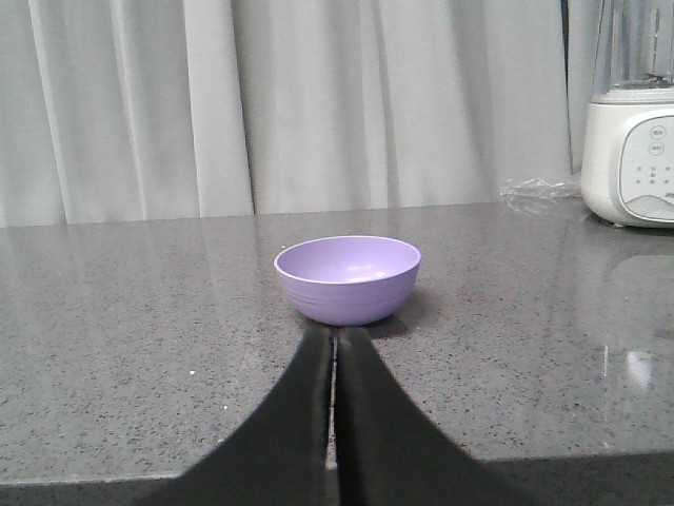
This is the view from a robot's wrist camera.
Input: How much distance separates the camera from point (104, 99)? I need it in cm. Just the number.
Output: 88.3
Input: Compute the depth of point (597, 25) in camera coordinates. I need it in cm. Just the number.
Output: 80.6
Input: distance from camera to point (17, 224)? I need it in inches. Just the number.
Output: 36.5
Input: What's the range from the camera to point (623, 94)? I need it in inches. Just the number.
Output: 27.2
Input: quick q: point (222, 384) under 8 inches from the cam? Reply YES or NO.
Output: NO
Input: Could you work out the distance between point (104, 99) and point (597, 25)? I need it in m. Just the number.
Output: 0.789
